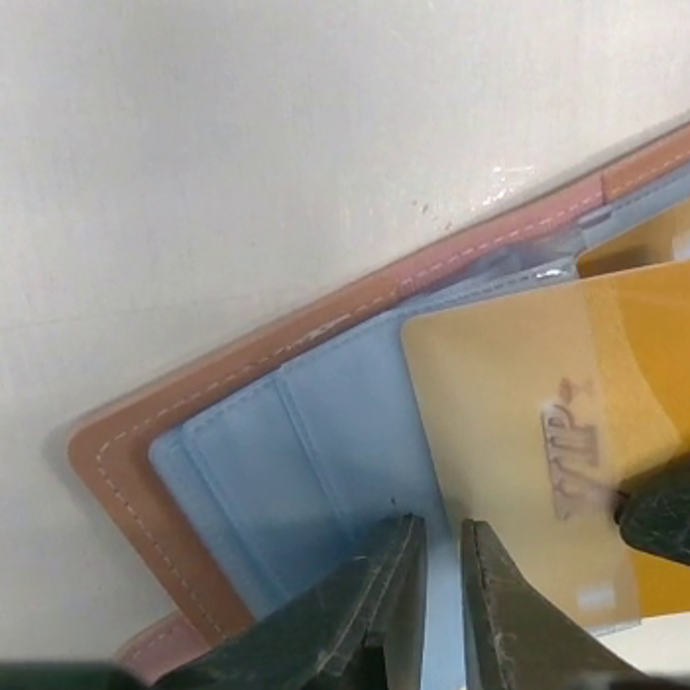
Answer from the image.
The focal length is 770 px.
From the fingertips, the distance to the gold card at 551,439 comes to 2.8 cm.
